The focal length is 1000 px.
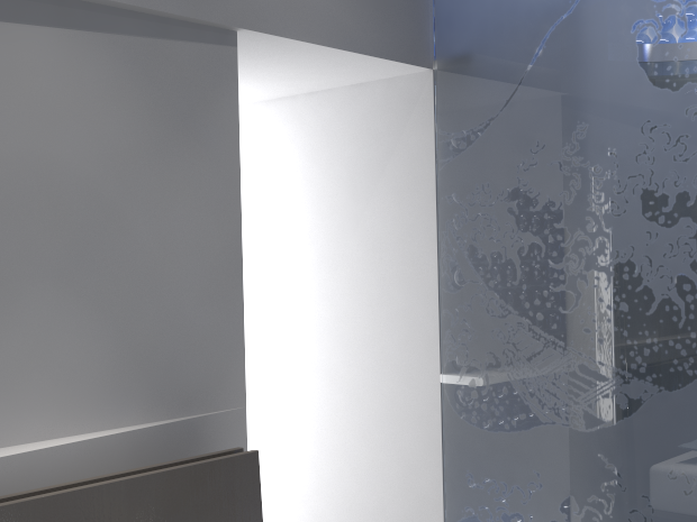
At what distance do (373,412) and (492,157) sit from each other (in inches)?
42.8

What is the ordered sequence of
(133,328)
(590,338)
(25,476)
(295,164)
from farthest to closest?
1. (295,164)
2. (590,338)
3. (133,328)
4. (25,476)

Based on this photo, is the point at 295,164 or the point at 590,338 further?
the point at 295,164

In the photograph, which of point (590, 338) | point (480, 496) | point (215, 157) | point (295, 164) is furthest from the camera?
point (295, 164)

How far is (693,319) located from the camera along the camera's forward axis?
3005mm

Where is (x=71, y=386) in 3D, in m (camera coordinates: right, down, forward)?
(-0.69, 0.31, 2.45)

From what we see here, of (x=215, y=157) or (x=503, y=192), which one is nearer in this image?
(x=215, y=157)

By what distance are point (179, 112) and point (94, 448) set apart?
939mm

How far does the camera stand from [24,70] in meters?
2.36

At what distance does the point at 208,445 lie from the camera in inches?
109

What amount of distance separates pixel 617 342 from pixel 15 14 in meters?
2.01

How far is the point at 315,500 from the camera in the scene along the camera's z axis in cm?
404

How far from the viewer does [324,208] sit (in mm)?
3981

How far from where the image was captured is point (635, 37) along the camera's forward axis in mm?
3104

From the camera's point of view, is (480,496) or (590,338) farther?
(480,496)

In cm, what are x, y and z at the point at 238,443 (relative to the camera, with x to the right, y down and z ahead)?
(-32, 53, 287)

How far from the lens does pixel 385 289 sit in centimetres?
379

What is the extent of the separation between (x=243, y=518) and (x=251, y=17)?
1.42 m

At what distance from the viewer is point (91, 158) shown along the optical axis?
2507 millimetres

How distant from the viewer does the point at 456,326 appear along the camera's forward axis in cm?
355

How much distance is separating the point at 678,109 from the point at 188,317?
156cm

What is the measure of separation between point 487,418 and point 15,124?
1.91m

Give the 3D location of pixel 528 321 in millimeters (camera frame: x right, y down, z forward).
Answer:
(597, 202, 3361)
